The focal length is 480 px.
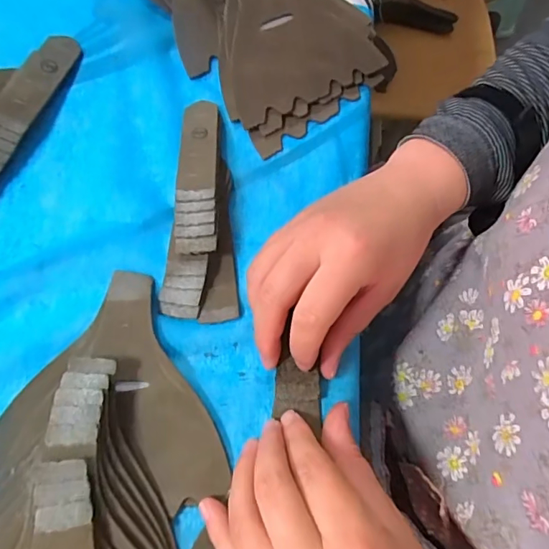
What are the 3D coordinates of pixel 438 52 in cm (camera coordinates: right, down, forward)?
(30.1, -40.9, 82.2)

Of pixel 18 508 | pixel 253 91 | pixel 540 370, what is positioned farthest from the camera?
pixel 253 91

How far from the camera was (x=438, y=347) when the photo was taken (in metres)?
0.317

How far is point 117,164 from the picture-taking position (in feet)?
1.104

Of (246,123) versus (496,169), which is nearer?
(496,169)

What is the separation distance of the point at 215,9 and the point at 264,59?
66 mm

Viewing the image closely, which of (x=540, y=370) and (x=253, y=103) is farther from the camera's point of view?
(x=253, y=103)

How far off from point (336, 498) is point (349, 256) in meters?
0.112

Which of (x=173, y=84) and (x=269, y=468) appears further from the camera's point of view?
(x=173, y=84)

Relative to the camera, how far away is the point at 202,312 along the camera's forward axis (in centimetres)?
30.1

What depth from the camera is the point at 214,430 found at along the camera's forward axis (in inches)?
10.98

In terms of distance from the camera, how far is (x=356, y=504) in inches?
8.59

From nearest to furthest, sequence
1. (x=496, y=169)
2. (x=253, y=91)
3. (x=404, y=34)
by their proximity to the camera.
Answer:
(x=496, y=169) → (x=253, y=91) → (x=404, y=34)

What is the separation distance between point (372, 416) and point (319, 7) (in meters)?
0.323

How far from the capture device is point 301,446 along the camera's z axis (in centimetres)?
24.8

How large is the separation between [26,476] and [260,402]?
4.83 inches

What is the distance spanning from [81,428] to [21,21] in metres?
0.328

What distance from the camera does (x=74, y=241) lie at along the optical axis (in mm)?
318

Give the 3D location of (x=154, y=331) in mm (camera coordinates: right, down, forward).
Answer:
(-71, 33, 297)

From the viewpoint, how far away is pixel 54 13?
38.8 cm

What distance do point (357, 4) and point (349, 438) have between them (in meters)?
0.354

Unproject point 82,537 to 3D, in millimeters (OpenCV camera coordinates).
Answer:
(-89, 122, 241)

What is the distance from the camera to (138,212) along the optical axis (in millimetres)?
324
